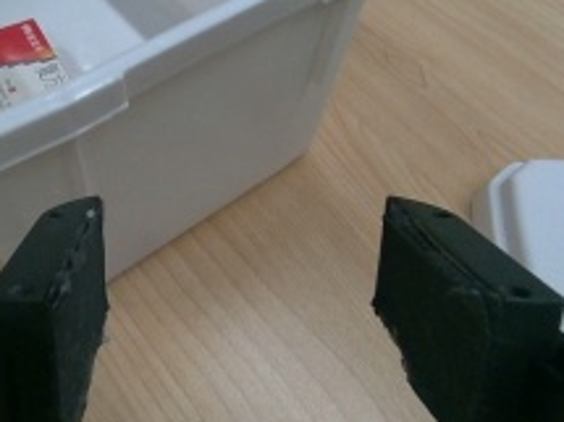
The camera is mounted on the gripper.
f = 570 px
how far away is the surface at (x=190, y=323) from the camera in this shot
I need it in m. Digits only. 0.238
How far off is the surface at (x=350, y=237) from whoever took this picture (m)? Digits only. 0.273
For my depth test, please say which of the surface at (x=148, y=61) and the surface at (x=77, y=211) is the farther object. surface at (x=148, y=61)
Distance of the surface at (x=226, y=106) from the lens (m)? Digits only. 0.193
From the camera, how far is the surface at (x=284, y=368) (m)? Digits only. 0.234
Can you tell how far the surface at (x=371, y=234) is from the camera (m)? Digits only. 0.275
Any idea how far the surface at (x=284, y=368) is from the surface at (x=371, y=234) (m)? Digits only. 0.078
